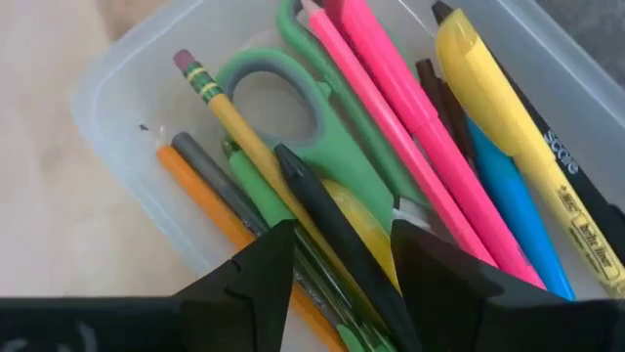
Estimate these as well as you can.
Find the gripper-frame vertical offset from the pointing axis to the pencil at (229,123). I need it in cm. Roughly is fine.

Go 4 cm up.

Sideways adjustment for the pencil at (229,123)? I need it in cm. Roughly is fine.

4 cm left, approximately.

How far away from the viewer does the pencil at (229,123) sit? I need it in cm. Roughly is fine.

11 cm.

